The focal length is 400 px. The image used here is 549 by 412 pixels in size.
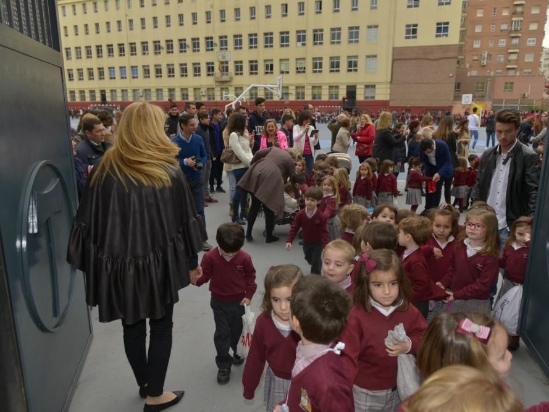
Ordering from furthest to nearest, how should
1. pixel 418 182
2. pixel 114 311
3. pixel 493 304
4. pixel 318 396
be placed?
pixel 418 182 → pixel 493 304 → pixel 114 311 → pixel 318 396

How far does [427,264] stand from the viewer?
10.4 ft

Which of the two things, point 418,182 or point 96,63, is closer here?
point 418,182

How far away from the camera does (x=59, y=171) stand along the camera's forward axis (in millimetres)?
2703

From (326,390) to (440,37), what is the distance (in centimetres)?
4321

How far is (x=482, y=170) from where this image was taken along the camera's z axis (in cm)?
389

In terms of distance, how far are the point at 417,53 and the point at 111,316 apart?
42281 millimetres

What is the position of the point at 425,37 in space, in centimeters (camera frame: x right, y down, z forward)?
(1458, -1623, 3814)

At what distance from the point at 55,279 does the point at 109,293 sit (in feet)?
1.59

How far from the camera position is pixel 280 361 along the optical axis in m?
2.10

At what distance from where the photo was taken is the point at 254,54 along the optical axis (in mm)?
43248

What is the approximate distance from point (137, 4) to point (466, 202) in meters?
49.9

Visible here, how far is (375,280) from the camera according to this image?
7.14 feet

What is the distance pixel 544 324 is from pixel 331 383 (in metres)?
2.27

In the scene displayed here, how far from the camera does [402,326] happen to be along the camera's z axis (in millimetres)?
2081

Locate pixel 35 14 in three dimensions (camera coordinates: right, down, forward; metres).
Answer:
(-1.51, -1.21, 2.56)

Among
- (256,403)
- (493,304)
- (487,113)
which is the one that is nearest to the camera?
(256,403)

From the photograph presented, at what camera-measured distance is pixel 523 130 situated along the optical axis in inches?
441

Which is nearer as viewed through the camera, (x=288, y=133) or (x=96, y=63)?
(x=288, y=133)

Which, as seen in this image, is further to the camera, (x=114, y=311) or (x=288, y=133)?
(x=288, y=133)

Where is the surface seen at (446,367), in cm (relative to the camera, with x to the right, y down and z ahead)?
(48, 46, 111)

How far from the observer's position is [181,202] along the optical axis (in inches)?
92.9

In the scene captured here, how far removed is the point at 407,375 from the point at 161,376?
1.52m
